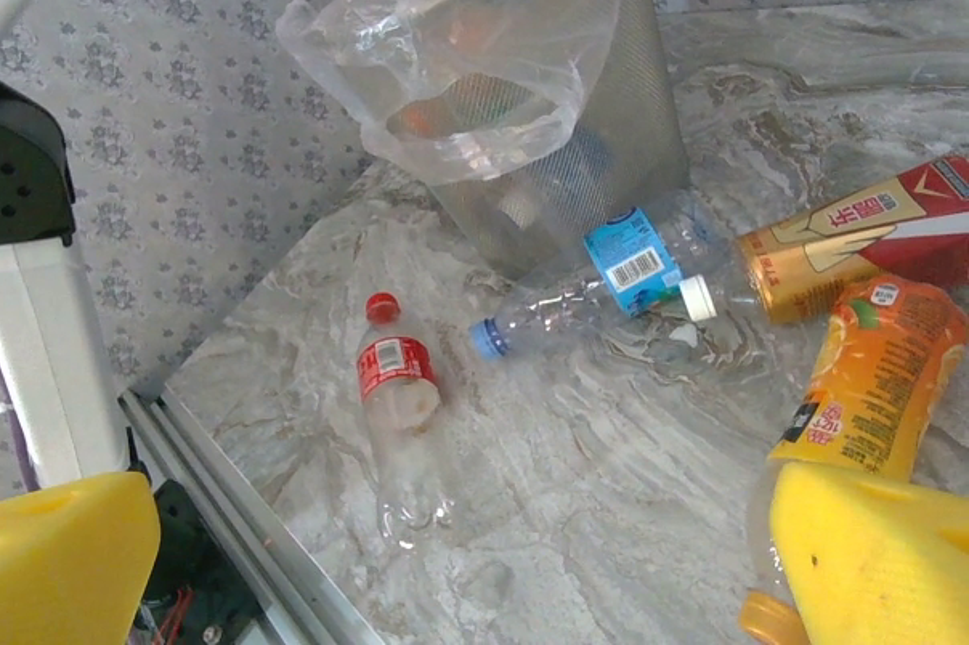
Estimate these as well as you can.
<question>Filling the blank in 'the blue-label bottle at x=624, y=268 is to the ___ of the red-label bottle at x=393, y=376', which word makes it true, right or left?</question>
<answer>Right.</answer>
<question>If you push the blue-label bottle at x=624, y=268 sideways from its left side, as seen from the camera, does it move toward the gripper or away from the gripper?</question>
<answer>Away from the gripper.</answer>
